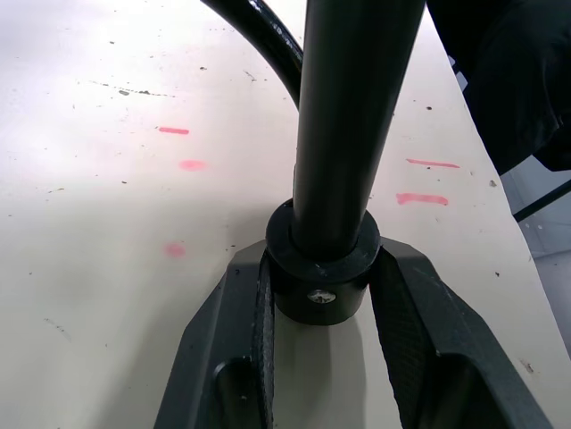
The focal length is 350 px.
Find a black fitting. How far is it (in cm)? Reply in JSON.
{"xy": [318, 292], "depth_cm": 8.0}
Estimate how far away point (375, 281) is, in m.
0.087
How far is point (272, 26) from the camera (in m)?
0.073
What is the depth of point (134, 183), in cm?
11.7
